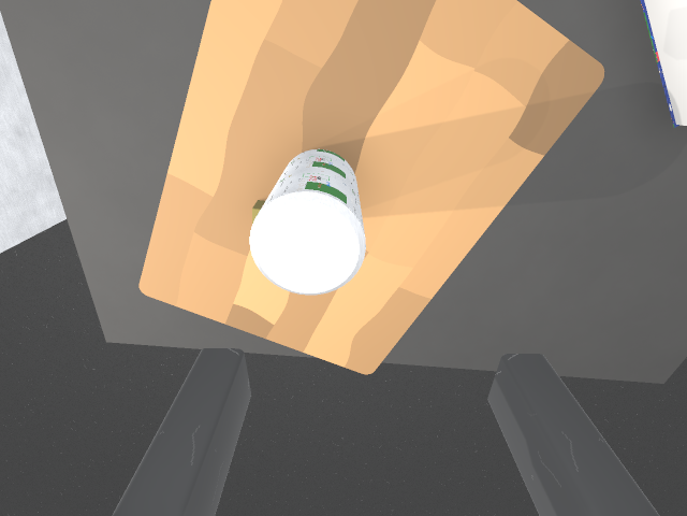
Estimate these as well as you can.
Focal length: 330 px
1. Let me know the depth of the spot at pixel 172,214.
I'd say 0.301 m.
2. Estimate the distance between the camera and the can at 310,226.
About 0.175 m.
3. Which has the larger distance to the camera, the spot at pixel 608,189 or the spot at pixel 321,424?
The spot at pixel 321,424 is deeper.
4. Which is closer: the spot at pixel 31,303, the spot at pixel 437,492?
The spot at pixel 31,303 is nearer.
5. i need the depth for the spot at pixel 432,36
I'd estimate 0.236 m.
6. Checking: how far is the spot at pixel 184,305 from the can at 310,226?
About 0.244 m.
7. What's the distance to the spot at pixel 184,305 from the camera position?
Looks like 0.352 m.
